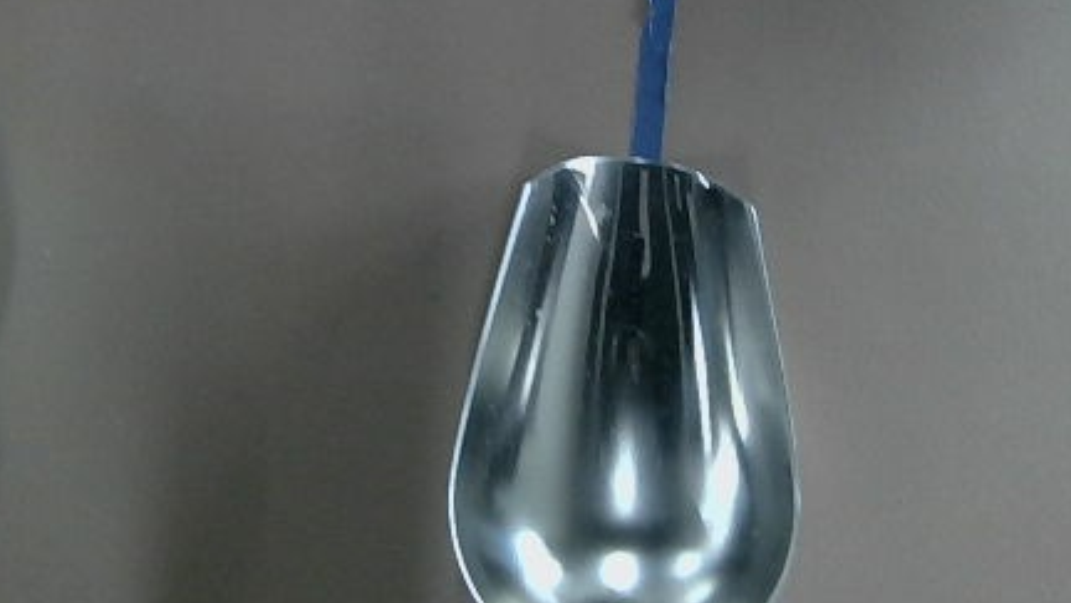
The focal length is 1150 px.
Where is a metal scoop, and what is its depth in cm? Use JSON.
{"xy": [621, 482], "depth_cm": 32.8}
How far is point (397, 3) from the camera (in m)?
0.364
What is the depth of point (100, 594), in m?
0.358
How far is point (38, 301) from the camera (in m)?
0.364
